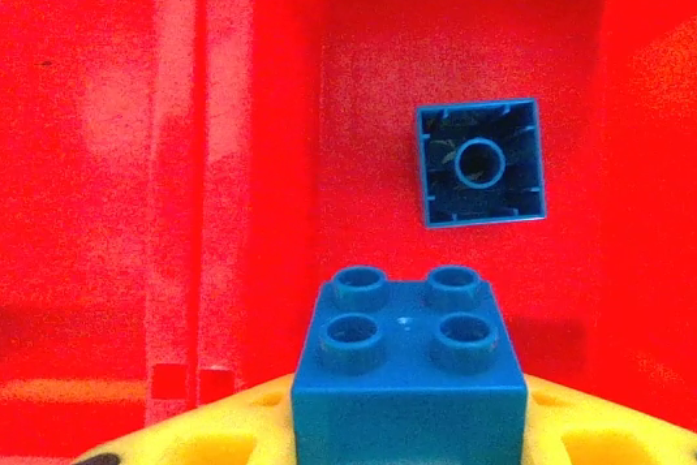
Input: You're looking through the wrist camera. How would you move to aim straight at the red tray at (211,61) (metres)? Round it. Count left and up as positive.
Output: (0.04, 0.05)
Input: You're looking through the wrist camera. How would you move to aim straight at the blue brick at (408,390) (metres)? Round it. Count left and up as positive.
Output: (0.00, 0.02)
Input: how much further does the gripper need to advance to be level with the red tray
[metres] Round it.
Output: 0.03
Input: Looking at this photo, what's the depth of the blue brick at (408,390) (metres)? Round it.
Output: 0.07
